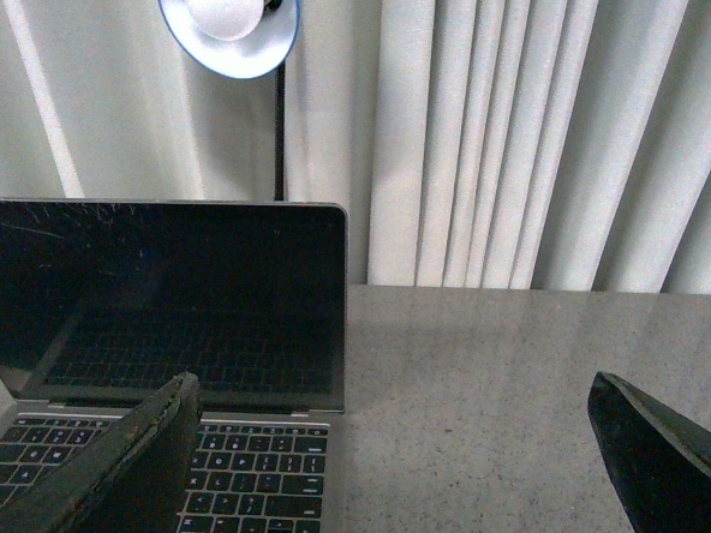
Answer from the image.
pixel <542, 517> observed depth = 0.348m
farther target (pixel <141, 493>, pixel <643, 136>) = pixel <643, 136>
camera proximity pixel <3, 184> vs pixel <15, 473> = pixel <15, 473>
